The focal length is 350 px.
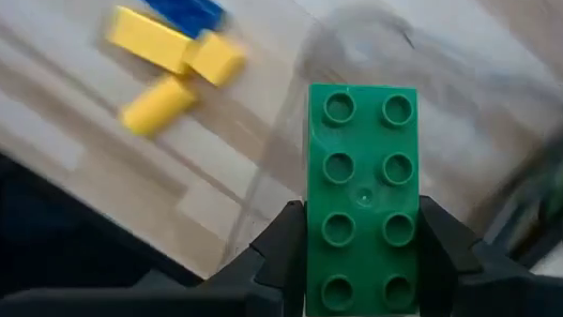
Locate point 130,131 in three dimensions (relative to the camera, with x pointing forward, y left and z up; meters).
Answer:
(0.330, 0.138, 0.025)

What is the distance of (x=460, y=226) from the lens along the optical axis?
79 millimetres

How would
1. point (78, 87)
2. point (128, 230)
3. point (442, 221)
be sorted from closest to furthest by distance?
point (442, 221)
point (78, 87)
point (128, 230)

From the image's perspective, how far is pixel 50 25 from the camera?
0.308 m

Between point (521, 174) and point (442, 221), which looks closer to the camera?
point (442, 221)

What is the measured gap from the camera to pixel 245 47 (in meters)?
0.293

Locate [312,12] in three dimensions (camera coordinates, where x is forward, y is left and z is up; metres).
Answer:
(0.278, -0.025, 0.117)

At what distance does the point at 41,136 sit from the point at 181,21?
0.614ft

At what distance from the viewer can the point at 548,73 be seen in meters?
0.267

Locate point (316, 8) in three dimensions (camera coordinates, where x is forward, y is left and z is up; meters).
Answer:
(0.276, -0.028, 0.120)

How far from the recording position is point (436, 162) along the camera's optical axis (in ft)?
0.992

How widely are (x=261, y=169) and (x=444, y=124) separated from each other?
0.168 m

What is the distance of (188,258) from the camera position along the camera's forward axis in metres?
0.367

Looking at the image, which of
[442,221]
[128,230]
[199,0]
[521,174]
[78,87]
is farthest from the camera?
[128,230]

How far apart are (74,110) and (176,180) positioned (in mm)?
110

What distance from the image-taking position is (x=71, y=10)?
302 millimetres

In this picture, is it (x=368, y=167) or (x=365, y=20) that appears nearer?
(x=368, y=167)

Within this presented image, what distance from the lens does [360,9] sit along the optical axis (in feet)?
0.893

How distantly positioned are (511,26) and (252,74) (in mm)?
214

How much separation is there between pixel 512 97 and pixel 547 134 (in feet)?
0.156

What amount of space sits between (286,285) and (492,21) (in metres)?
0.289

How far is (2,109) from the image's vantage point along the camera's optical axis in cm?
34.0
